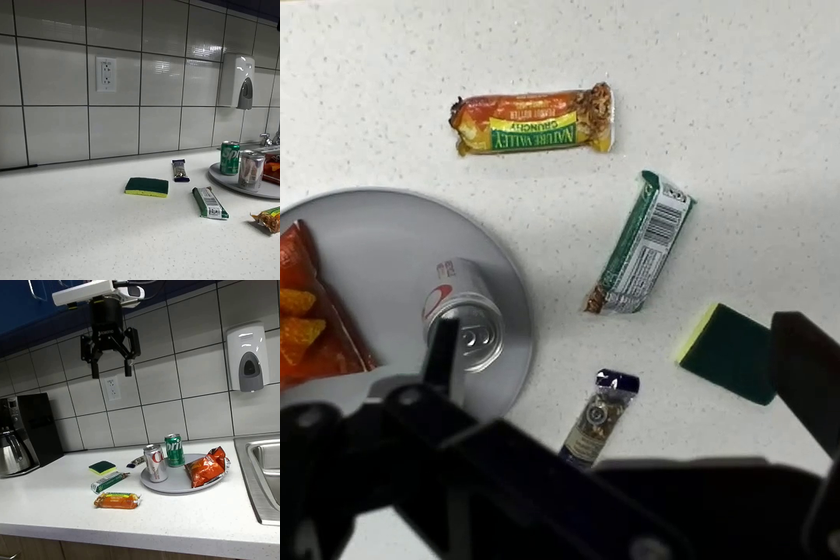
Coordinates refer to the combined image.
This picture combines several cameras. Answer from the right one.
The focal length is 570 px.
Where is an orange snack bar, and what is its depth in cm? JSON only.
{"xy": [530, 123], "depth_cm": 43.8}
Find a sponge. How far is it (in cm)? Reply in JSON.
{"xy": [730, 354], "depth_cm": 54.7}
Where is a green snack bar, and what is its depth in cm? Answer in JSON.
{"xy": [644, 247], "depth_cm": 48.7}
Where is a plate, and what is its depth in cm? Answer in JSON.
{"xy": [380, 226], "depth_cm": 46.1}
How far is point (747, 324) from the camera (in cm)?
54.0
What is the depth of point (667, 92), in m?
0.464
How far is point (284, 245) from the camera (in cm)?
43.5
